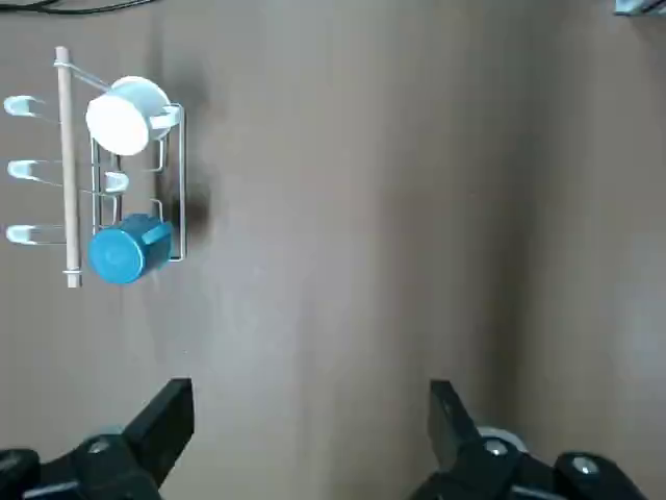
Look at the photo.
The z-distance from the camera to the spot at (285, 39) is 583 millimeters.
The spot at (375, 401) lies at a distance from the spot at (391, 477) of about 136 millimeters.
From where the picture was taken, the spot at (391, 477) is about 661 millimeters away.
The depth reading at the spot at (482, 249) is 621 millimeters.
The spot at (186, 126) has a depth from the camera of 595 millimeters.
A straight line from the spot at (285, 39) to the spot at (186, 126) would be 193 millimeters long.
